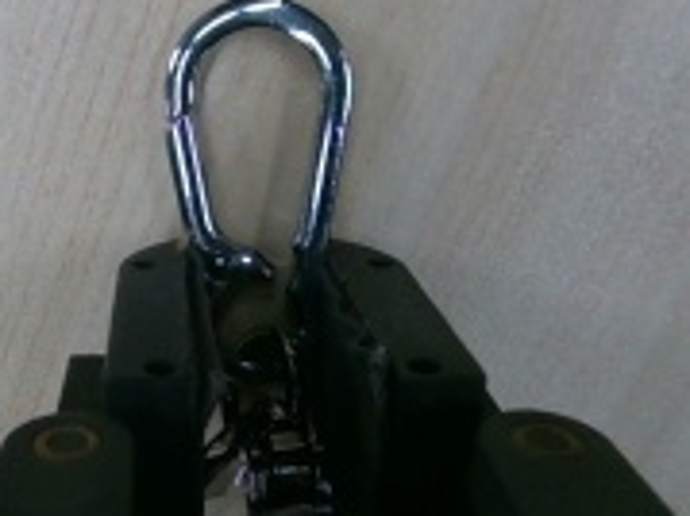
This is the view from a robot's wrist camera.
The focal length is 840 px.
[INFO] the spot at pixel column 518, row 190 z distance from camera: 10.8 cm.
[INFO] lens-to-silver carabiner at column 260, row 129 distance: 10.1 cm.
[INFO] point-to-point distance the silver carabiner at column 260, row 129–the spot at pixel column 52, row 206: 2.8 cm.
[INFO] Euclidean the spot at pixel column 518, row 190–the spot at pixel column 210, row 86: 4.0 cm.
